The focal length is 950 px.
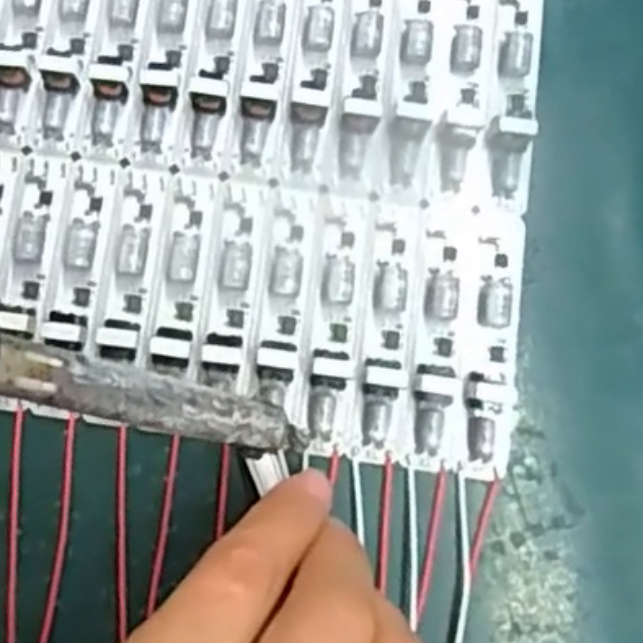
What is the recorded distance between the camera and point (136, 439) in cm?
27.1

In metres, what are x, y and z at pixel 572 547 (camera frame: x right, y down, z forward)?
(0.068, 0.060, 0.280)

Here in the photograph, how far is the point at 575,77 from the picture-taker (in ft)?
0.940

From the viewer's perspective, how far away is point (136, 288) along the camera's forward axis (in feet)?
0.900

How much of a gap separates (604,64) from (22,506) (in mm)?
214

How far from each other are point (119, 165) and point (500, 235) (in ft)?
0.373

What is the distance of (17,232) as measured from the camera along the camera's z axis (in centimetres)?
26.7

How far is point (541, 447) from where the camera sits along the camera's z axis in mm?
281

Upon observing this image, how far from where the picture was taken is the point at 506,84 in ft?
0.930

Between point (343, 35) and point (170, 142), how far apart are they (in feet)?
0.202

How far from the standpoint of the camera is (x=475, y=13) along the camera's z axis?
28.5 cm

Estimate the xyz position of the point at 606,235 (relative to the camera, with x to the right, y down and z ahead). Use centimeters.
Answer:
(8.3, -2.6, 28.7)

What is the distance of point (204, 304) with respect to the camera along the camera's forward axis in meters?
0.275

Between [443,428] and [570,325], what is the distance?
1.93 inches

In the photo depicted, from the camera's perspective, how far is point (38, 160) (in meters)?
0.275

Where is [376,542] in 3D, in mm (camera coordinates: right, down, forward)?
(14, 59, 277)
